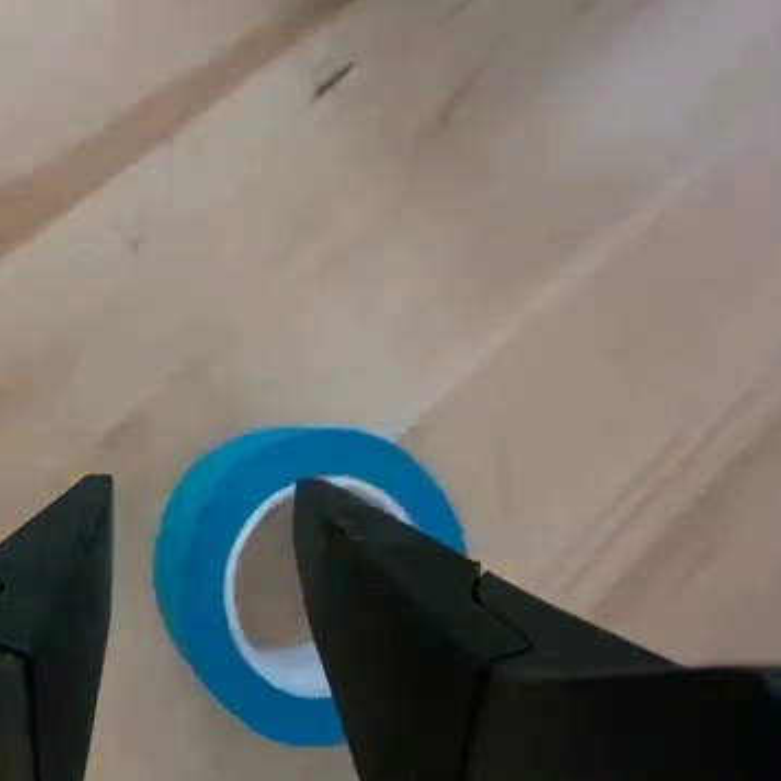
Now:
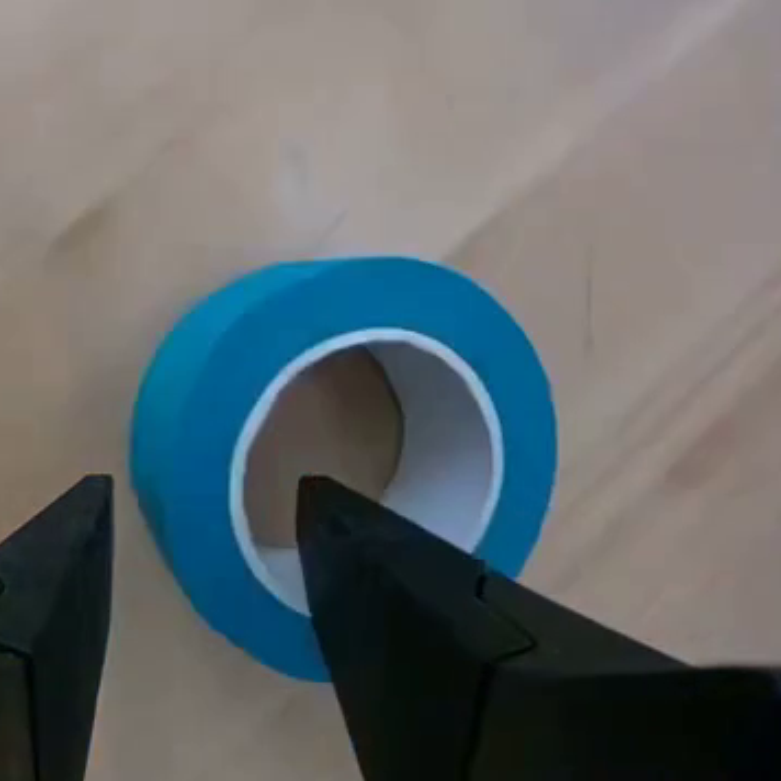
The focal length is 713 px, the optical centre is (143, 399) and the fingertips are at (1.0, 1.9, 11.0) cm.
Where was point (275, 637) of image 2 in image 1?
[273, 715]
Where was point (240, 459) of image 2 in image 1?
[232, 568]
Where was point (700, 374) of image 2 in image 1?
[609, 528]
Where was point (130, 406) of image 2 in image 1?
[153, 543]
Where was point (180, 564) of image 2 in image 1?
[191, 653]
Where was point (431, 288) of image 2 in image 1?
[373, 451]
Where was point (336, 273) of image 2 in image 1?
[308, 436]
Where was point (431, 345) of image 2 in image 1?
[372, 490]
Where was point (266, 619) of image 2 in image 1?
[264, 700]
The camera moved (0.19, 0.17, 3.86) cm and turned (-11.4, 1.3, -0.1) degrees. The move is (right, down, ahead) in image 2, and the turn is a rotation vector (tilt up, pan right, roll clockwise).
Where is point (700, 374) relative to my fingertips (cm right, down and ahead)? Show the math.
In image 1: (609, 528)
Lens distortion: small
Corrected for the turn = (609, 528) rotated by (11.4, -1.3, 0.1) degrees = (579, 385)
Disparity in x = 579 - 700 = -121 px
Pixels from centre = 579 - 143 = 436 px
Depth = (focal length · move right - pixels from centre · move ahead) / disparity = (713 · 0.19 - 436 · 3.86) / (-121) = (135.47 - 1682.96) / (-121) = -1547.49 / (-121) = 12.8 cm
Right of the camera ≈ 10.2 cm
Down from the camera ≈ -0.5 cm
Offset = (right, down, depth) - fingertips = (10.2, -0.5, 12.8) - (1.0, 1.9, 11.0) = (9.2, -2.4, 1.8) cm
Would closing now pinch that exact spot? no
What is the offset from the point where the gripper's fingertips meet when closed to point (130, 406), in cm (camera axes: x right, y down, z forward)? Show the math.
In image 1: (153, 543)
Lens distortion: small
Corrected for the turn = (153, 543) rotated by (11.4, -1.3, 0.1) degrees = (137, 399)
Disparity in x = 137 - 130 = 7 px, too small to triangulate
Depth ≈ 10.9 cm
Right of the camera = (x - centre x) · depth / focal length = (130 - 143) · 10.9 / 713 = -0.2 cm
Down from the camera = (y - centre y) · depth / focal length = (406 - 399) · 10.9 / 713 = 0.1 cm
Offset = (right, down, depth) - fingertips = (-0.2, 0.1, 10.9) - (1.0, 1.9, 11.0) = (-1.2, -1.8, -0.1) cm
Would closing now pinch that exact spot? maybe
